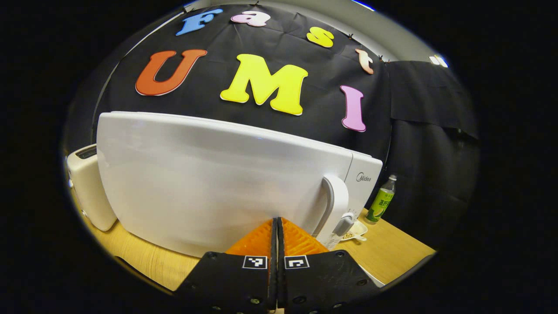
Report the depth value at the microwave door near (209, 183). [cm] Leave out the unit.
11.0
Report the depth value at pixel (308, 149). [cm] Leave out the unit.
12.5
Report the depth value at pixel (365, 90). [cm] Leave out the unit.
67.3
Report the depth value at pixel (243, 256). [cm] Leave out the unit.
6.4
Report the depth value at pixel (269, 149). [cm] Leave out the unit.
11.5
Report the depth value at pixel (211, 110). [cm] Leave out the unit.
47.9
